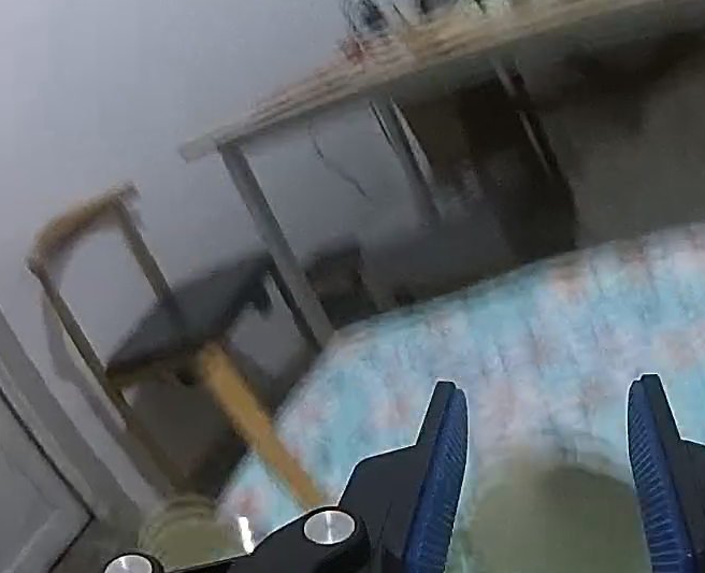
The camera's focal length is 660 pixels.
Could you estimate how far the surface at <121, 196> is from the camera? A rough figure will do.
It's about 5 feet away.
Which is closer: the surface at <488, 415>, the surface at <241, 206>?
Going with the surface at <488, 415>.
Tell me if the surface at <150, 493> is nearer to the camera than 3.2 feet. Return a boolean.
false
